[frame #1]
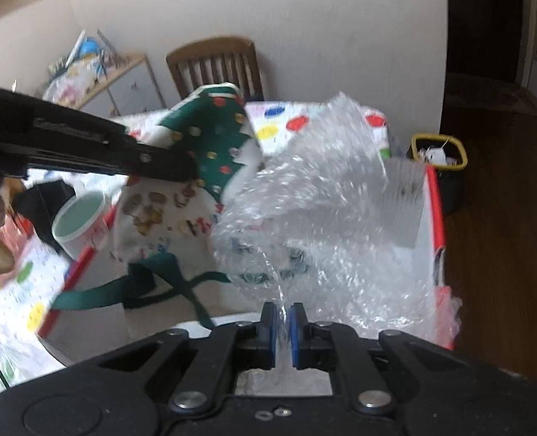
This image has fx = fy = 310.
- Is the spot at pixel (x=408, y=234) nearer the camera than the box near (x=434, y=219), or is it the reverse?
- The box near (x=434, y=219).
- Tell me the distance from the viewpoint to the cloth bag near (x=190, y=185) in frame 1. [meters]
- Around 0.183 m.
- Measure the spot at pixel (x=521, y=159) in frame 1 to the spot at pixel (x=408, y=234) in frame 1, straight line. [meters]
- Around 1.710 m.
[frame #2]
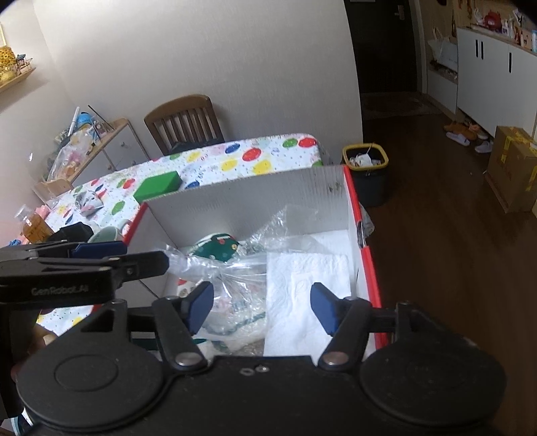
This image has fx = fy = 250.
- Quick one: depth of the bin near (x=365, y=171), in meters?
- Around 1.102 m.
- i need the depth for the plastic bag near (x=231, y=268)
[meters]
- Around 0.261 m.
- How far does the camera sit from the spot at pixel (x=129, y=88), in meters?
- Around 1.040 m.
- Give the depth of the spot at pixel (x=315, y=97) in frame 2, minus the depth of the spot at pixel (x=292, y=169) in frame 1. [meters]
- 0.899 m.
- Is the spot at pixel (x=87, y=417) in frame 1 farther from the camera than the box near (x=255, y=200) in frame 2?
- No.
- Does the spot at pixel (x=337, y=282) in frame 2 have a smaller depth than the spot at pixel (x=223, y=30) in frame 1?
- Yes.
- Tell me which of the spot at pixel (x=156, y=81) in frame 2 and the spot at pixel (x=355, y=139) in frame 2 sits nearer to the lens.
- The spot at pixel (x=156, y=81) in frame 2.
